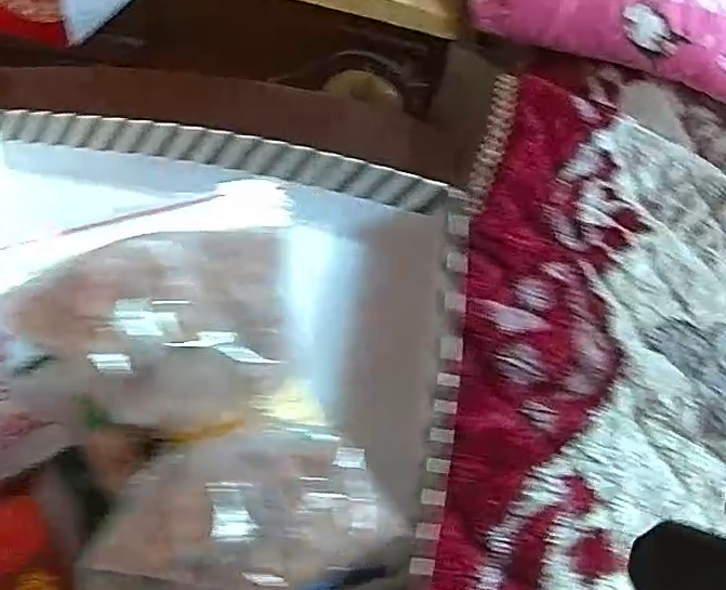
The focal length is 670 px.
By my estimate, the point at (x=113, y=135) is eleven inches from the camera.
The point at (x=132, y=471) appears at a camera distance of six inches.
When the point at (x=43, y=1) and the point at (x=601, y=208) are compared by distance to the camera, the closer is the point at (x=601, y=208).
The point at (x=315, y=42) appears at a camera distance of twenty-three inches.
The point at (x=372, y=298) appears at a camera distance of eleven inches.
From the lens, the point at (x=570, y=424) is about eleven inches away.
The distance of the point at (x=113, y=135) from the point at (x=570, y=424) is about ten inches.
